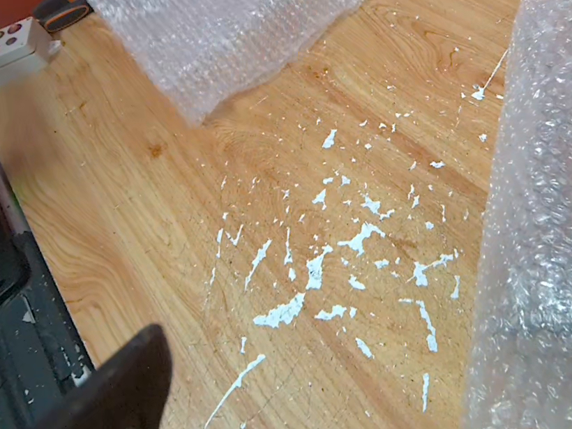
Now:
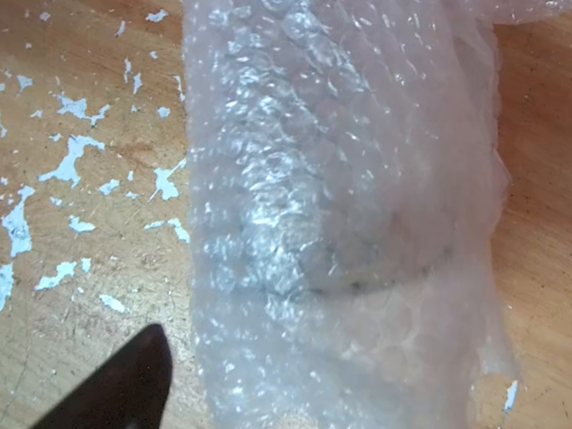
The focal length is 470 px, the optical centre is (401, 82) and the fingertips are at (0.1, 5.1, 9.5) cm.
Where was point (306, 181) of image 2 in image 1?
out of view
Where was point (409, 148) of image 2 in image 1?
out of view
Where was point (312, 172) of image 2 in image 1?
out of view
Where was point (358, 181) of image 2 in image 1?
out of view
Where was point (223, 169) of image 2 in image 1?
[523, 250]
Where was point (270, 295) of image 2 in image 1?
[556, 337]
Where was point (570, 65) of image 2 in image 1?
out of view
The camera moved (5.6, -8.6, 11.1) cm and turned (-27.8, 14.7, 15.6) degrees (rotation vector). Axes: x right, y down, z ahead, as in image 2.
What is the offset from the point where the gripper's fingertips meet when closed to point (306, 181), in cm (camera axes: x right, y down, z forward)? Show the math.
Match in image 1: out of view, so can't triangulate
Depth ≈ 13.8 cm
Right of the camera ≈ -2.8 cm
Down from the camera ≈ 2.7 cm
From the fingertips = (right, down, depth) − fingertips = (-2.8, 2.7, 13.8) − (0.1, 5.1, 9.5) = (-2.9, -2.4, 4.3) cm
Would closing now pinch that exact spot? no
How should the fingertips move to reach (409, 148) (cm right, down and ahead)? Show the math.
Match in image 1: out of view, so can't triangulate
Depth ≈ 14.5 cm
Right of the camera = (x − centre x) × depth ÷ focal length = (409 − 401) × 14.5 ÷ 470 = 0.2 cm
Down from the camera = (y − centre y) × depth ÷ focal length = (148 − 82) × 14.5 ÷ 470 = 2.0 cm
From the fingertips = (right, down, depth) − fingertips = (0.2, 2.0, 14.5) − (0.1, 5.1, 9.5) = (0.1, -3.1, 5.0) cm
Would closing now pinch that exact spot? no
